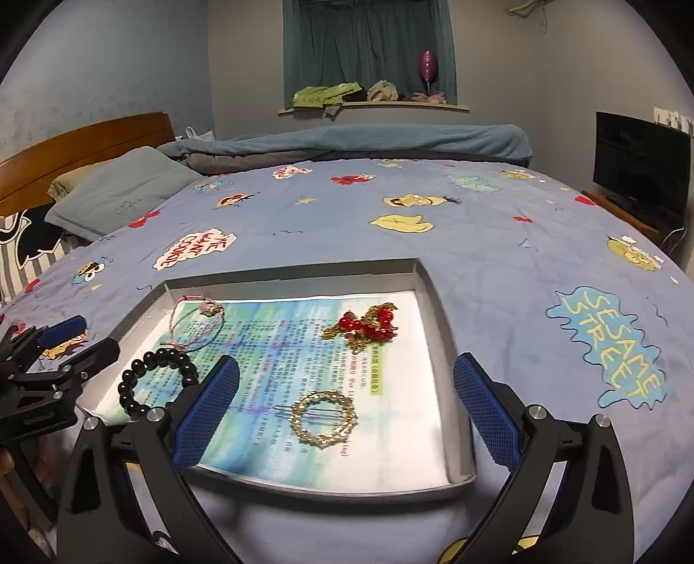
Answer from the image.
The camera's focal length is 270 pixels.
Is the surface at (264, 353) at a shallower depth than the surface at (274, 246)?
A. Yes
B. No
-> A
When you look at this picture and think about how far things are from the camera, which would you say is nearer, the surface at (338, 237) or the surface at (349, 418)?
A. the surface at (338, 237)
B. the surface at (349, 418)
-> B
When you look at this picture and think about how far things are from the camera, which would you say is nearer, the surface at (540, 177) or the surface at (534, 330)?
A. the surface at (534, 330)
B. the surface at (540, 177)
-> A
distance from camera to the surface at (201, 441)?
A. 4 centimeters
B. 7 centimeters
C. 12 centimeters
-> B
